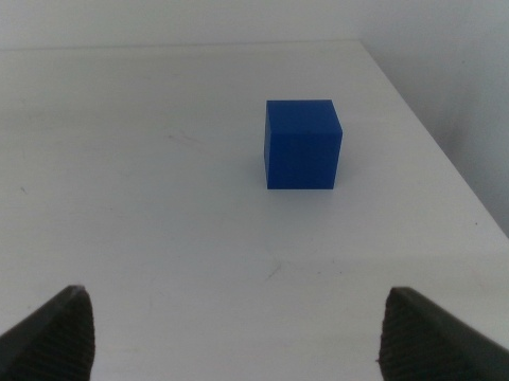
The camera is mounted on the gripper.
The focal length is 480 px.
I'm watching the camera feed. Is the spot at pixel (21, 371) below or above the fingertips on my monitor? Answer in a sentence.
In the shot, the spot at pixel (21, 371) is below the fingertips.

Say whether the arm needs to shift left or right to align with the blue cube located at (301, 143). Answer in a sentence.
Compared with the jaws, the blue cube located at (301, 143) is off to the right.

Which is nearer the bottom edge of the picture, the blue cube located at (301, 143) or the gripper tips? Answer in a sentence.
The gripper tips are closer to the bottom edge than the blue cube located at (301, 143).

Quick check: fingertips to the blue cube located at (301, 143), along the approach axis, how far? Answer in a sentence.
The remaining forward travel before the fingers are even with the blue cube located at (301, 143) is 0.235 m.

